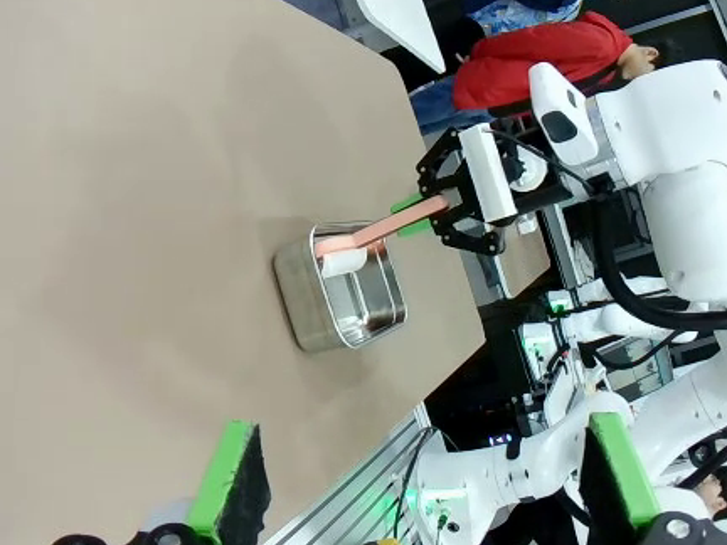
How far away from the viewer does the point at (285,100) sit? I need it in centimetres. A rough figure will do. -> ~73 cm.
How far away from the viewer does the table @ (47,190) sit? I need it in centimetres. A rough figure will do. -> ~38 cm.
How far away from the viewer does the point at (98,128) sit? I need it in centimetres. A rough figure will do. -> ~44 cm.
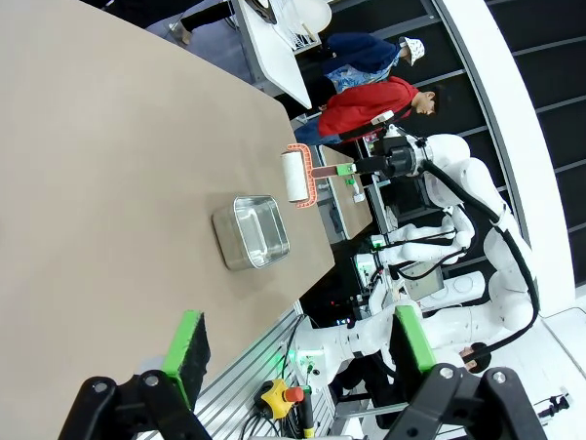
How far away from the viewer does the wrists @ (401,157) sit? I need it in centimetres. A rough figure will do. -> ~73 cm.
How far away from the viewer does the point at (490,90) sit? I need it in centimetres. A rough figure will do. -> ~360 cm.
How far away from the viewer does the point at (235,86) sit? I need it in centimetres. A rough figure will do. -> ~86 cm.
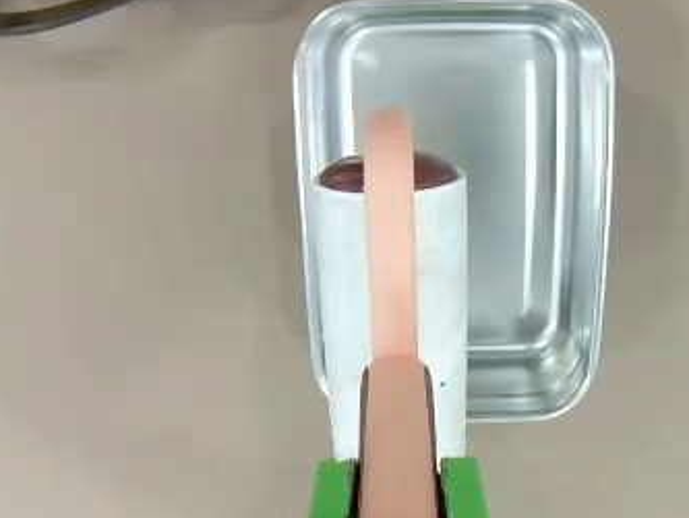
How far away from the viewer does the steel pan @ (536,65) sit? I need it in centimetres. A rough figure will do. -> ~33 cm.
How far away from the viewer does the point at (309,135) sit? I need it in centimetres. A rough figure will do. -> ~31 cm.
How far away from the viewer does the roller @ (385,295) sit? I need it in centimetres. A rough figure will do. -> ~18 cm.
